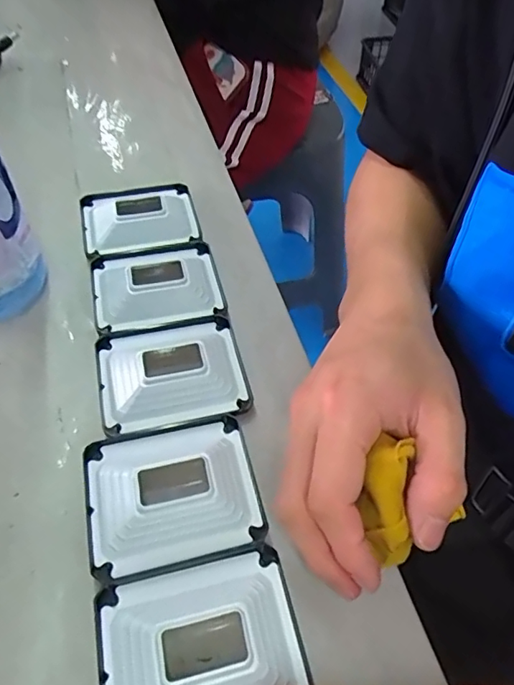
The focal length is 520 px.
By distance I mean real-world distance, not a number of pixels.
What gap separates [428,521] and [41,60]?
0.594 m

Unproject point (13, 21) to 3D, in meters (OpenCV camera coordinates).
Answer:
(-0.257, -0.339, 0.553)

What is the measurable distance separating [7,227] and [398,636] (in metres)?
0.284

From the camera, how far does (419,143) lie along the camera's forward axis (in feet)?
1.076

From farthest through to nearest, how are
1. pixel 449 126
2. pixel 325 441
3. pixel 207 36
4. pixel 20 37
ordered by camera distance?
pixel 207 36
pixel 20 37
pixel 449 126
pixel 325 441

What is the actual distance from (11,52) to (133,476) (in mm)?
486

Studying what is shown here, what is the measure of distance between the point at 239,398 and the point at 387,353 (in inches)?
3.79

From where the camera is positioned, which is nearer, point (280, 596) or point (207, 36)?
point (280, 596)

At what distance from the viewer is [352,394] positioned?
0.211 metres

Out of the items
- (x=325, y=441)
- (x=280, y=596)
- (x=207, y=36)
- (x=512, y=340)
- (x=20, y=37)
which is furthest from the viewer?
(x=207, y=36)

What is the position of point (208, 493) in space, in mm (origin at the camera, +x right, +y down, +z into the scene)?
(-22, 70, 242)

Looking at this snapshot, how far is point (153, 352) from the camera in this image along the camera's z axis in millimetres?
294

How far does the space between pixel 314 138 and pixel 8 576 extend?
837 mm

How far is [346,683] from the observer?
220mm

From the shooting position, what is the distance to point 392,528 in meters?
0.205

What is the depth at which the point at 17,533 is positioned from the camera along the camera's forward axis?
243 millimetres

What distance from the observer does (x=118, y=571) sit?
9.18 inches

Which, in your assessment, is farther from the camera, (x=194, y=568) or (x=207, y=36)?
(x=207, y=36)

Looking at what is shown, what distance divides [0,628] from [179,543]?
8.0 centimetres

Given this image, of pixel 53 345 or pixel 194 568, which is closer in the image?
pixel 194 568

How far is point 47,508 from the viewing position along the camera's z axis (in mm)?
250

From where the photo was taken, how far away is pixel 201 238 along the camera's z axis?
0.370 meters

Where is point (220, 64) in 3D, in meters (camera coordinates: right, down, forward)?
(-0.049, -0.378, 0.713)
